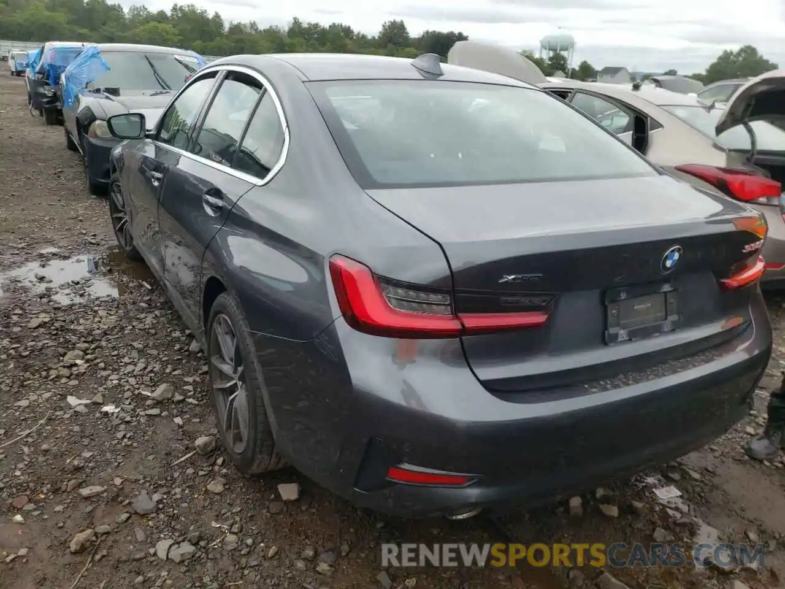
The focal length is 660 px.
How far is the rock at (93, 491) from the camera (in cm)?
259.6
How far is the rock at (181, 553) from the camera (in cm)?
229.7
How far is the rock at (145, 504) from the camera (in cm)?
252.7
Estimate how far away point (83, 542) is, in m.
2.328
